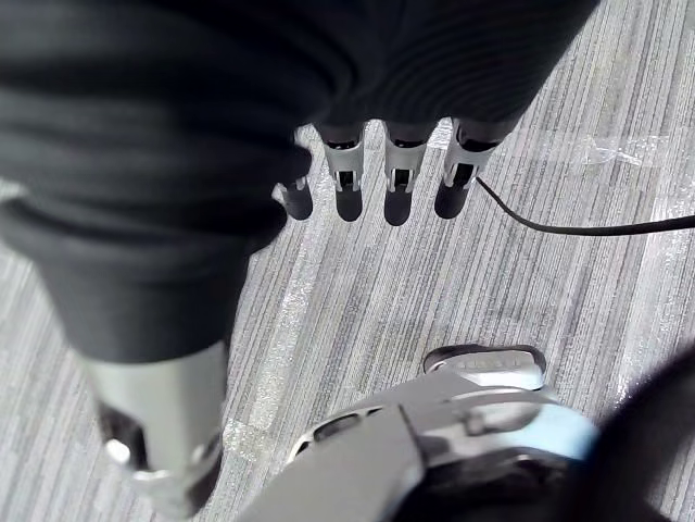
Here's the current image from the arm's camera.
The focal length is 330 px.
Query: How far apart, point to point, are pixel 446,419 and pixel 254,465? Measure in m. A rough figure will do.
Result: Estimated: 0.58 m.
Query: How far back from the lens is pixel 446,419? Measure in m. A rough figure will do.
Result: Somewhere near 0.18 m.
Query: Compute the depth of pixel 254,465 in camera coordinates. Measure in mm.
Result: Its depth is about 634 mm.
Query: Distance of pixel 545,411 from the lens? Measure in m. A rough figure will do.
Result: Around 0.20 m.
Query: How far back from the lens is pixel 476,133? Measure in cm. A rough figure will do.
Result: I'd say 11 cm.
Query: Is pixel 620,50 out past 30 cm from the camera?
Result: Yep
